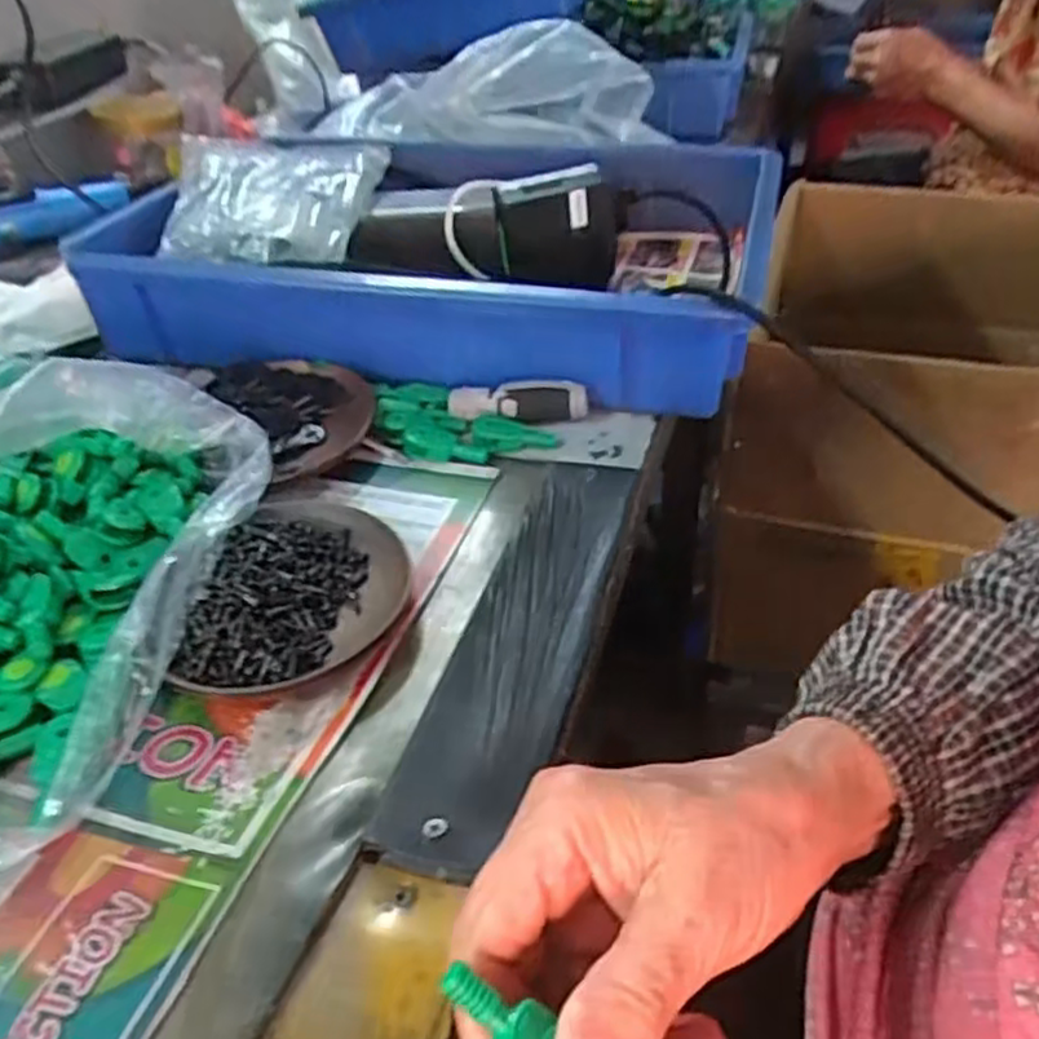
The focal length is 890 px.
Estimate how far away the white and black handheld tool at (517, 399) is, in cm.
49.7
